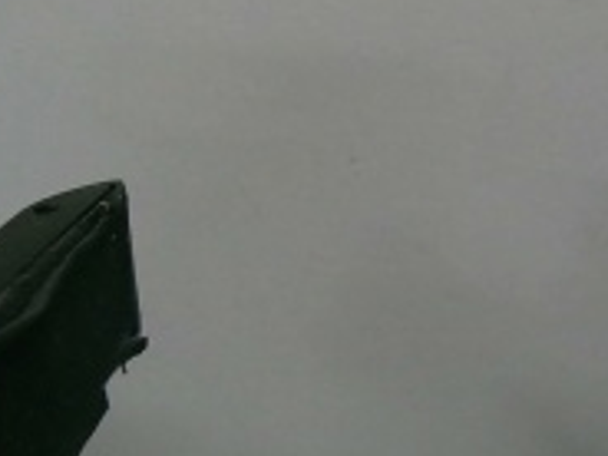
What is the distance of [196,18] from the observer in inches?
7.26

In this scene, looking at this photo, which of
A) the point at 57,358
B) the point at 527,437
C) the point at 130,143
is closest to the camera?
the point at 57,358

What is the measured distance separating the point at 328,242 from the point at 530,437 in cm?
5.5

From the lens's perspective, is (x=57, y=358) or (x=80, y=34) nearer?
(x=57, y=358)

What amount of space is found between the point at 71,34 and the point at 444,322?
118mm

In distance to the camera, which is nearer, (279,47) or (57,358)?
(57,358)

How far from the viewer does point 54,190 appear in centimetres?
16.6

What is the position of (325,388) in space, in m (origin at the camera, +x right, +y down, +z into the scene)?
(0.005, 0.030, 0.140)

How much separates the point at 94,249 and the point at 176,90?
98 millimetres

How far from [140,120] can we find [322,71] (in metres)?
0.044

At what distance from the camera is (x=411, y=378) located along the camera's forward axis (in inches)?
5.45

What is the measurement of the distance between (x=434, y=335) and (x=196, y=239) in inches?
2.12

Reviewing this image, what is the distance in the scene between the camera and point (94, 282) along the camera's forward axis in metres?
0.083

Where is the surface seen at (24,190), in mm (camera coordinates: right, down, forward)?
(-61, -9, 167)

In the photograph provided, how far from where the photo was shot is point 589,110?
0.159 meters

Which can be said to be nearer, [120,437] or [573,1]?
[120,437]

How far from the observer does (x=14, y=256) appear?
3.01 inches

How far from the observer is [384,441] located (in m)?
0.134

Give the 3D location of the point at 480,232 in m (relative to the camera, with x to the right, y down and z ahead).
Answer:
(0.038, 0.001, 0.150)

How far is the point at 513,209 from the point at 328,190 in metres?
0.040

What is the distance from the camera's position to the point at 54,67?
7.17 inches

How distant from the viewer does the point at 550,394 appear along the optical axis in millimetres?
134

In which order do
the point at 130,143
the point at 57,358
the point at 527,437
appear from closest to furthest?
the point at 57,358 → the point at 527,437 → the point at 130,143
